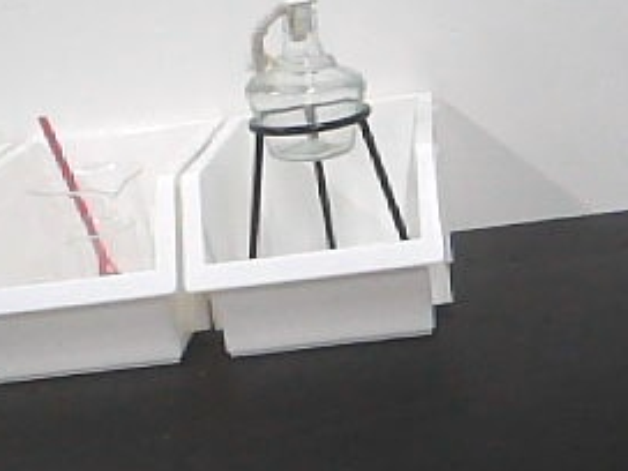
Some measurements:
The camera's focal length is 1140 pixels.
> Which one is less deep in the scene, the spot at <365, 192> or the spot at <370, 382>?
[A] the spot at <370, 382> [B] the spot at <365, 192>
[A]
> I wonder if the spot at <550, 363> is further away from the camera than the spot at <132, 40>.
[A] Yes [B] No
[B]
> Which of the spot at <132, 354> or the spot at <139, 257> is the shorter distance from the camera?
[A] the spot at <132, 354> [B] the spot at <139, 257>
[A]
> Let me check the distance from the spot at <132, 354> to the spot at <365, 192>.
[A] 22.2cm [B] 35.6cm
[A]
